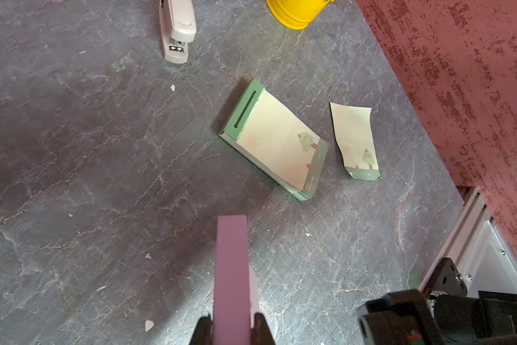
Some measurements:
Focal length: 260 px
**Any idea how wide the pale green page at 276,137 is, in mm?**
Around 104 millimetres across.

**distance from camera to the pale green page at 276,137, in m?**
Estimated at 0.348 metres.

